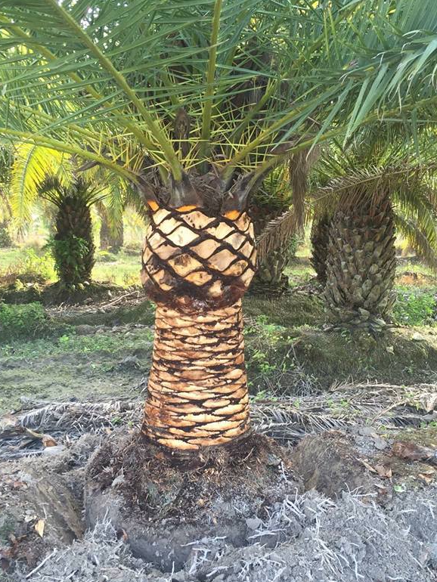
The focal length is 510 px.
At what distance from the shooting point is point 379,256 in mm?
5796

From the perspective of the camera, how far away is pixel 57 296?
9435 mm

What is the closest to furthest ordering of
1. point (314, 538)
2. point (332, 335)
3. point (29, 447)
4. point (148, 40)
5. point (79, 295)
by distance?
point (148, 40)
point (314, 538)
point (29, 447)
point (332, 335)
point (79, 295)

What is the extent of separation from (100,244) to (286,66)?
2014 cm

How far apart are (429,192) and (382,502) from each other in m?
4.25

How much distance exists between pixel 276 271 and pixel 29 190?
390 cm

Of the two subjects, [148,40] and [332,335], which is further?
[332,335]

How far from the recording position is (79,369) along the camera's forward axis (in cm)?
497

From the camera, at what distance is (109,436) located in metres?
2.93

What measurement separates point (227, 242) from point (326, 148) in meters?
1.45

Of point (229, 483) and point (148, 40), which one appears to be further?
point (229, 483)

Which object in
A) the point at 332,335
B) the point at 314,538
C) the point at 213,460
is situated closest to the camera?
the point at 314,538

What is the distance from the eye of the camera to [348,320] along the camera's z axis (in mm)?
5741

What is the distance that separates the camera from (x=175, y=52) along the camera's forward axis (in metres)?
1.87

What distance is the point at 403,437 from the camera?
9.55 feet

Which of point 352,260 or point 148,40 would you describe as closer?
point 148,40

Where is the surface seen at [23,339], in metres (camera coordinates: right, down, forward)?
(-2.47, 0.62, 6.48)

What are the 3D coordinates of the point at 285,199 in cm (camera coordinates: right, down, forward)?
(93, -127, 717)

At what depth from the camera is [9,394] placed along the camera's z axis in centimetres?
420

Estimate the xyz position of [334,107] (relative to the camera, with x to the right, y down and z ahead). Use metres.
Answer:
(0.40, -0.63, 1.76)

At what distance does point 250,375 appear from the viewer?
4616mm

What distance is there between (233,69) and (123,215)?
9.91 metres

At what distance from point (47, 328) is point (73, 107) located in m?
4.41
